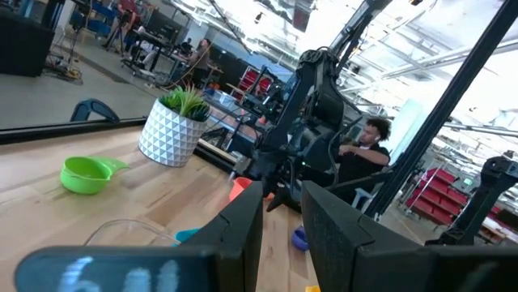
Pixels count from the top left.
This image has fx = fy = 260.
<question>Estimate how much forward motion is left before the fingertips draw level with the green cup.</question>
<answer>28.9cm.</answer>
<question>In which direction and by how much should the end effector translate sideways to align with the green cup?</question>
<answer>28.8cm to the left.</answer>
